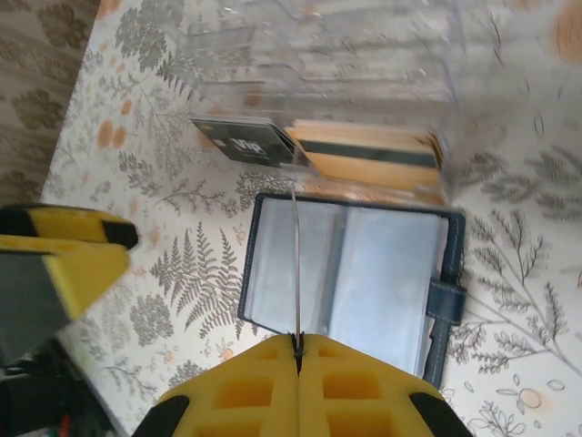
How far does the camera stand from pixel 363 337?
8.60 inches

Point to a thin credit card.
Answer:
(296, 263)

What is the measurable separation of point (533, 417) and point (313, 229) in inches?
6.21

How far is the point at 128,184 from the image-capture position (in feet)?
1.380

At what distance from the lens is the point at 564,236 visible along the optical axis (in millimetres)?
177

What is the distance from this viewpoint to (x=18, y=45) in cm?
53.3

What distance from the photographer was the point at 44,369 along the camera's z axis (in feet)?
1.480

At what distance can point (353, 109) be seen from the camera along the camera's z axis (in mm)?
257

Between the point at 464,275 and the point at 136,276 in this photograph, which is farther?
the point at 136,276

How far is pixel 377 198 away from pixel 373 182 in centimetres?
1.7

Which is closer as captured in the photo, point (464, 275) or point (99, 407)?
point (464, 275)

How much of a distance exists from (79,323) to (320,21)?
1.458 ft

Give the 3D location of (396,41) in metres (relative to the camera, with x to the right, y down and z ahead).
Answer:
(0.071, -0.122, 0.244)

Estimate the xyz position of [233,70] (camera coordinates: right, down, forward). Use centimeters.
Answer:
(-5.8, -14.1, 33.9)

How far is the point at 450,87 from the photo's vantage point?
0.219m

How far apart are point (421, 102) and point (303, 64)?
0.109m

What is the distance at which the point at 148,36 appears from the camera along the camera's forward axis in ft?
1.445

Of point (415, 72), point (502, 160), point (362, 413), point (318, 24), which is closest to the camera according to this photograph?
point (362, 413)
